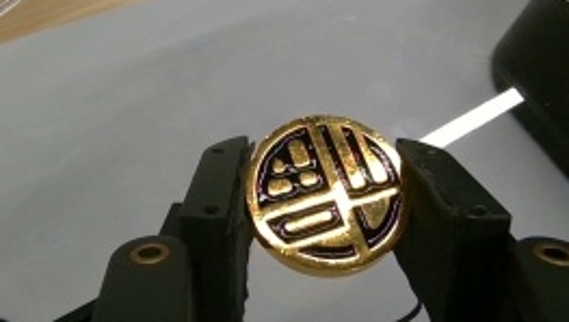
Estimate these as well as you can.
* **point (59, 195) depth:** 0.20 metres
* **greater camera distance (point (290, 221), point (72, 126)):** point (72, 126)
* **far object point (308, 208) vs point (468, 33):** point (468, 33)
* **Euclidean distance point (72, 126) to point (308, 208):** 0.17 metres
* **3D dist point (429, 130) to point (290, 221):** 0.17 metres
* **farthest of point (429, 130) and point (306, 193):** point (429, 130)
